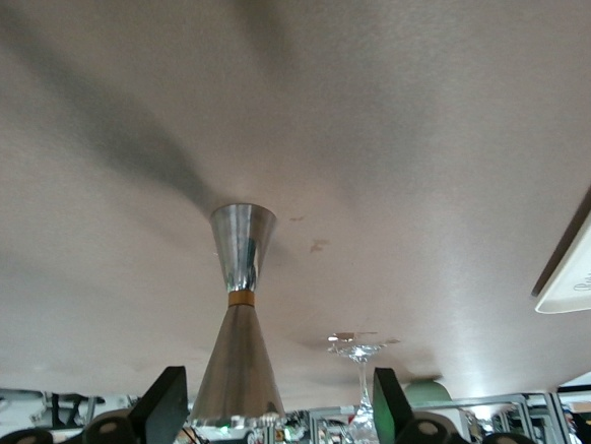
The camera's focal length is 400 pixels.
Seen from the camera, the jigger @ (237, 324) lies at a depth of 0.20m.
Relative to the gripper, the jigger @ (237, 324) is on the left.
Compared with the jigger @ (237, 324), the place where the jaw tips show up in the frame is lower.
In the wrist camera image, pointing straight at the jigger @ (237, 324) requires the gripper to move up.
